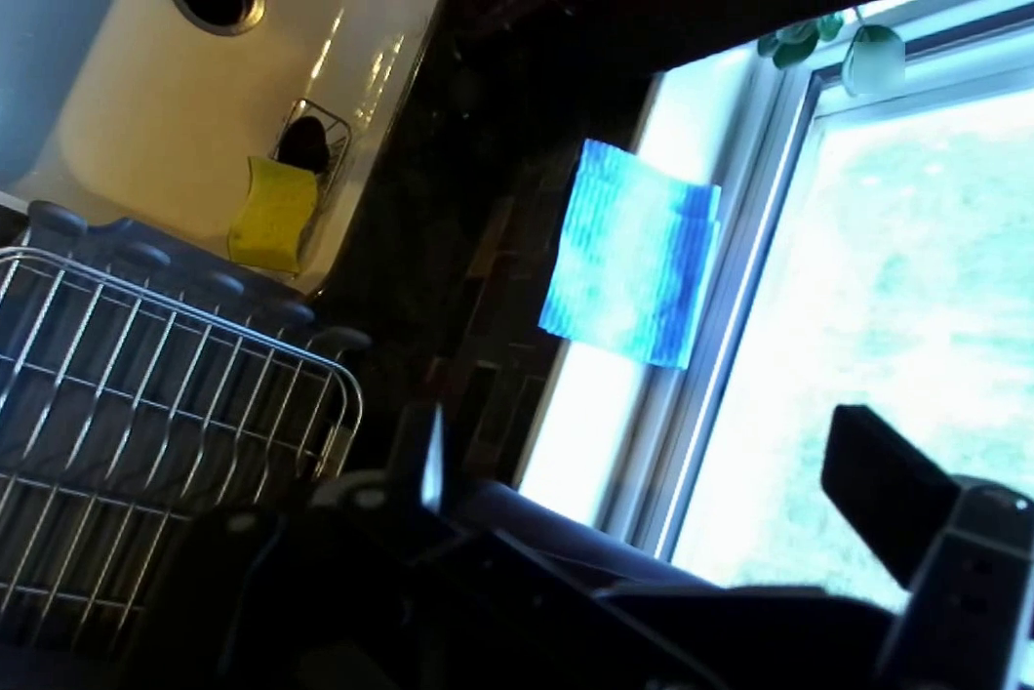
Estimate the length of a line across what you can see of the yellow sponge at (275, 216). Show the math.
True size ≈ 6.7 cm
Edge pixels: (242, 208), (305, 224)
Size in the image = sqrt((305 - 242)^2 + (224 - 208)^2) = 65 px
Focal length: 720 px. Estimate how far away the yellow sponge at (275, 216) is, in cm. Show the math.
Depth = focal length * true size / size in the image = 720 * 6.7 / 65 = 74.2 cm
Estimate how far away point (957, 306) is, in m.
0.53
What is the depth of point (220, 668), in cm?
8.0
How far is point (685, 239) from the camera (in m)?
0.60
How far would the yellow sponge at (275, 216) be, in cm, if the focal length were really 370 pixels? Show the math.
Depth = focal length * true size / size in the image = 370 * 6.7 / 65 = 38.1 cm
